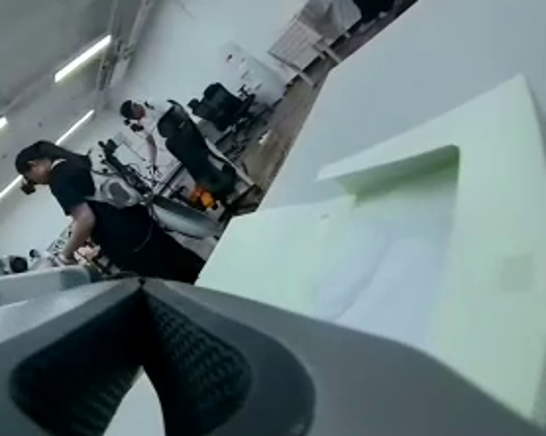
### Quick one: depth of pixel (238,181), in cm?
289.5

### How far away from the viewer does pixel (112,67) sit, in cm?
485.8

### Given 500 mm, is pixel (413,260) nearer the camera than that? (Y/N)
Y.

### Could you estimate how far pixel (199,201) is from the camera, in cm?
255.9

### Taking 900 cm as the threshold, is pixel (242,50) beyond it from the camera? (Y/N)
N.

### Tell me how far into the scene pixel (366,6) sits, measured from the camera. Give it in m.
3.150

